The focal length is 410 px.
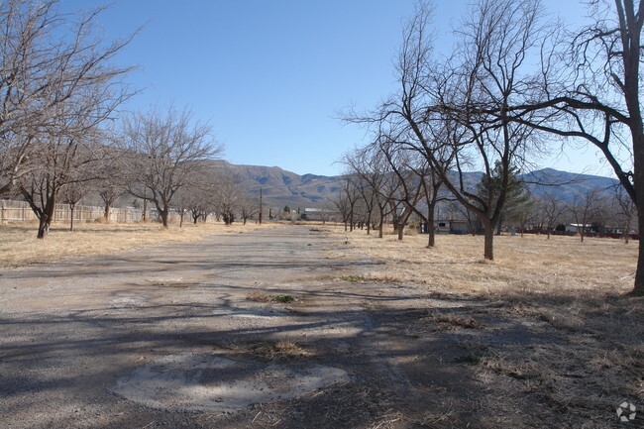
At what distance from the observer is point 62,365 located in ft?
11.6

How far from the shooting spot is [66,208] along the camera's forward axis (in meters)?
48.5

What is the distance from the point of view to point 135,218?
6297 centimetres

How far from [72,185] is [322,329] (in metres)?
28.6

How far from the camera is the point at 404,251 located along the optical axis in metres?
20.1

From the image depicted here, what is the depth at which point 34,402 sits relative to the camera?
2811 millimetres

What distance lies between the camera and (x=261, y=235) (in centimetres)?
3503

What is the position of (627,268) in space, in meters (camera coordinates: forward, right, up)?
(15.60, 11.71, -2.05)

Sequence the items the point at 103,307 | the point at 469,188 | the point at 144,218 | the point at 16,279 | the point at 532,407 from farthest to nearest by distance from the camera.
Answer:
the point at 144,218 > the point at 469,188 > the point at 16,279 > the point at 103,307 > the point at 532,407

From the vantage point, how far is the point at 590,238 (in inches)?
2749

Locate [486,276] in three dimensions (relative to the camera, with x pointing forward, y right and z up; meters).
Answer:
(10.65, 4.31, -1.63)

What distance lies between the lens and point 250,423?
2.63 metres

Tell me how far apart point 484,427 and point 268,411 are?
1430 millimetres

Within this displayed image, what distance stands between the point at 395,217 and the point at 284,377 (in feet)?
139

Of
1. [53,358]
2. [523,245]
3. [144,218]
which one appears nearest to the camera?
[53,358]

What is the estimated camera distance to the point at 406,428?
2.62m

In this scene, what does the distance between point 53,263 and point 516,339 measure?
1154cm

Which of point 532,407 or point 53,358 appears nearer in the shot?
point 532,407

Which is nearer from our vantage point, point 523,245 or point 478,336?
point 478,336

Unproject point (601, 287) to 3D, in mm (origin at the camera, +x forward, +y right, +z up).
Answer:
(9438, 6488, -1699)

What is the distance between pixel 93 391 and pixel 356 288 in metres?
5.78

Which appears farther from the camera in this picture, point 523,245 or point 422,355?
point 523,245

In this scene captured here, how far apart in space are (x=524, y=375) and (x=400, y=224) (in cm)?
2989
